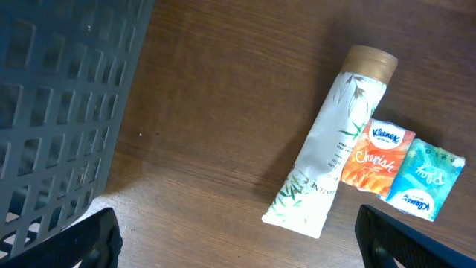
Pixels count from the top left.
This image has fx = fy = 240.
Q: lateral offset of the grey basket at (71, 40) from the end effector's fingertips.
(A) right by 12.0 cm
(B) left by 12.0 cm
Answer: (B) left by 12.0 cm
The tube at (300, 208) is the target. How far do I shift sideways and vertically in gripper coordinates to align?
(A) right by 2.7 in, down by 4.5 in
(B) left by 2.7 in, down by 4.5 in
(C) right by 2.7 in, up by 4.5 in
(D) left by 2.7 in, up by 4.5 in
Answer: (A) right by 2.7 in, down by 4.5 in
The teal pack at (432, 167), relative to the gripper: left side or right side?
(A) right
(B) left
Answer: (A) right
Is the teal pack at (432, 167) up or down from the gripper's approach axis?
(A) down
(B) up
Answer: (A) down
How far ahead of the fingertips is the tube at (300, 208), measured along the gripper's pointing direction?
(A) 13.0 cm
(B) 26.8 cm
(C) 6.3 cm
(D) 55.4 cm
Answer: (A) 13.0 cm
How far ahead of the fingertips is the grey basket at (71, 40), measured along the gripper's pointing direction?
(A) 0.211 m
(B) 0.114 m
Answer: (B) 0.114 m
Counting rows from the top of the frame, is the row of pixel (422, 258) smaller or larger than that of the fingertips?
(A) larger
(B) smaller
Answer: (A) larger
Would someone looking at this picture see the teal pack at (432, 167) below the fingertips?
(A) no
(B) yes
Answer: (A) no
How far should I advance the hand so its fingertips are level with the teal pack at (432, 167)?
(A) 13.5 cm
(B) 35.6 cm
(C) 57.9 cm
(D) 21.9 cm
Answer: (A) 13.5 cm
